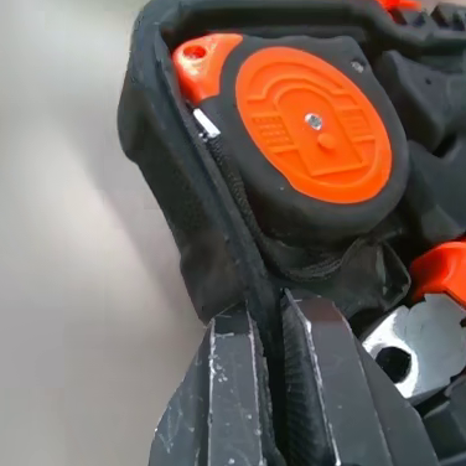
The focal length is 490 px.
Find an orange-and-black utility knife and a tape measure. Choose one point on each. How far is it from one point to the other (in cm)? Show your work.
Orange-and-black utility knife: pixel (423, 343), depth: about 9.6 cm
Tape measure: pixel (310, 127), depth: about 11.1 cm
Difference in the image plane: about 5.2 cm
Depth difference = 11.1 - 9.6 = 1.5 cm
Straight-line distance = sqrt(difference in the image plane^2 + depth difference^2) = sqrt(5.2^2 + 1.5^2) = 5.4 cm
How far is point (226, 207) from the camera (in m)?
0.086
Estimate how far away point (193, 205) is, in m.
0.091
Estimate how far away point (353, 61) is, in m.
0.132
